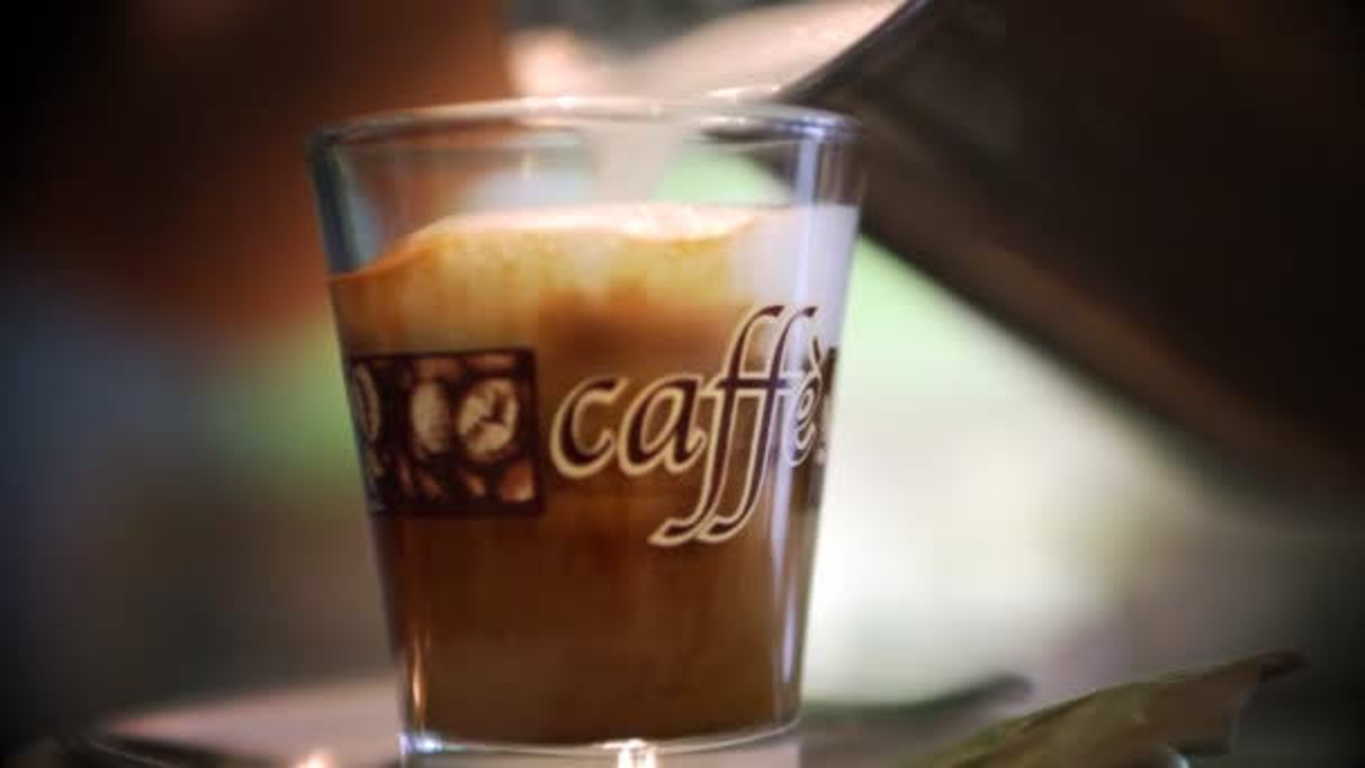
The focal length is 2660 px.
true width of the brown coffee liquid at x=589, y=537 - 57 mm.
true width of the glass of layered coffee at x=593, y=405 - 52 mm.
the glass rim at x=587, y=113 actual length - 62 mm.
the glass of layered coffee at x=593, y=405 z-depth - 286 mm.
